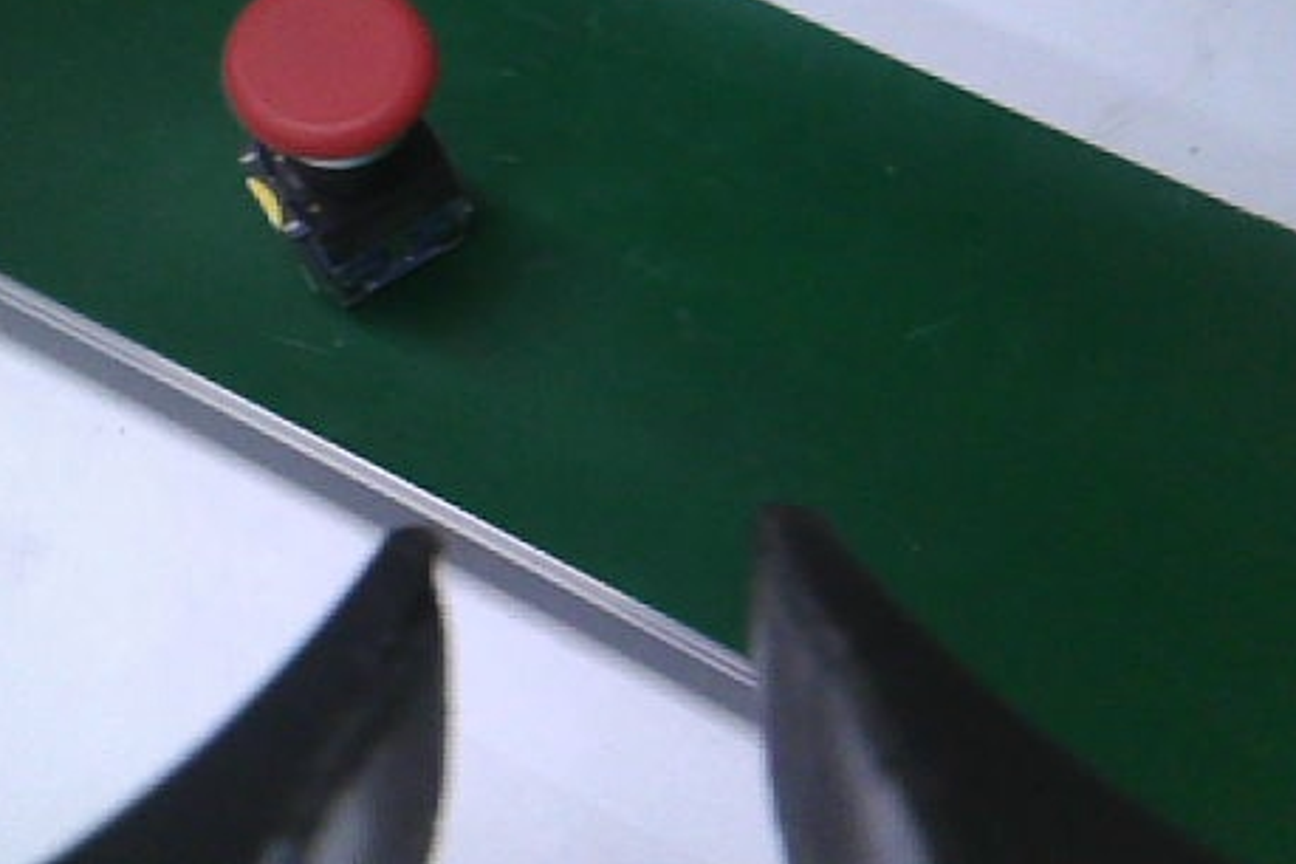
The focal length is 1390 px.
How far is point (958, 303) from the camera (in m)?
0.314
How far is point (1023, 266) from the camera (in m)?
0.318
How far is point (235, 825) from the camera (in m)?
0.071
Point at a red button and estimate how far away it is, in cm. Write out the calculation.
Pixel: (331, 52)
Edges: (224, 66), (436, 66)
Size in the image = 436 − 224 = 212 px
Real size ≈ 3.4 cm
Distance = focal length × real size / size in the image = 1390 × 3.4 / 212 = 22.3 cm
